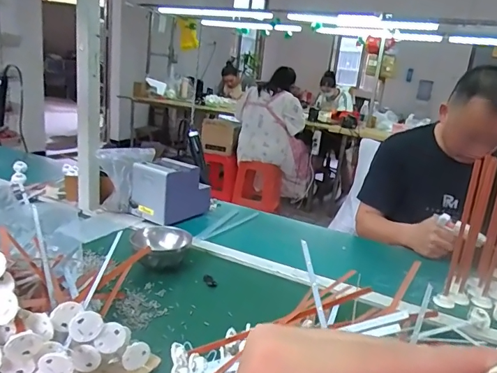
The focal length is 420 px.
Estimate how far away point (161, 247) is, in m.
0.84
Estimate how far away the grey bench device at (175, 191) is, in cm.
116.0
